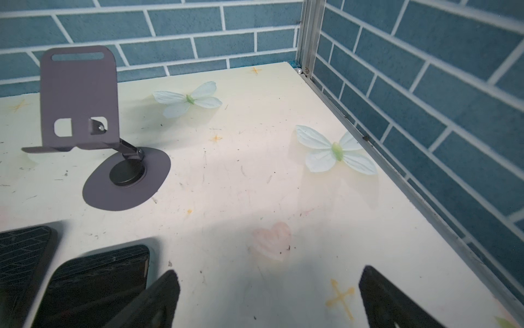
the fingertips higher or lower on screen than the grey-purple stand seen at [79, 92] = lower
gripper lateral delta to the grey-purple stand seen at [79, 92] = left by 15.8 centimetres
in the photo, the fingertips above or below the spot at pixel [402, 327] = above
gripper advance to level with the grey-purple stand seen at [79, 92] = 10.2 centimetres
